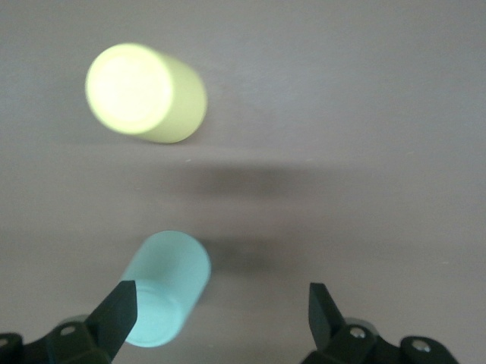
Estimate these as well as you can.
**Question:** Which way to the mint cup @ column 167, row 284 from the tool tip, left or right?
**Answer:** Left.

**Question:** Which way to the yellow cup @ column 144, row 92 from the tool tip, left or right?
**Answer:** Left.

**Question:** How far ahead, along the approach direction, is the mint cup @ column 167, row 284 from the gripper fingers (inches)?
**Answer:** 2.1 inches along the approach axis.

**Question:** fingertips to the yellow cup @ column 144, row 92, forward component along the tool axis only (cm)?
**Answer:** 3.7 centimetres from the fingertips.

